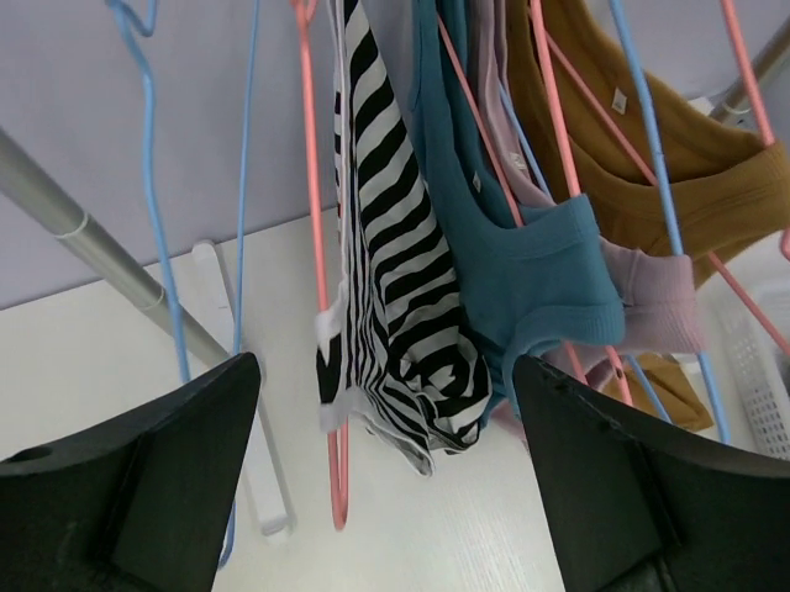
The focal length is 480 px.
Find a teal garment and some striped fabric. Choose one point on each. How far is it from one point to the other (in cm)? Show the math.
Teal garment: at (538, 290), depth ≈ 26.5 cm
Striped fabric: at (399, 363), depth ≈ 53.8 cm
Offset across the image ≈ 10.7 cm
Depth offset = 53.8 - 26.5 = 27.3 cm
Total distance = sqrt(offset across the image^2 + depth offset^2) = sqrt(10.7^2 + 27.3^2) = 29.3 cm
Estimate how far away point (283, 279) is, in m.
0.625
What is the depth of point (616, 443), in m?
0.083
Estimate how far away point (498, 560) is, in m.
0.501
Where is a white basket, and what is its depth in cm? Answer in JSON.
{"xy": [758, 369], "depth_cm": 51.2}
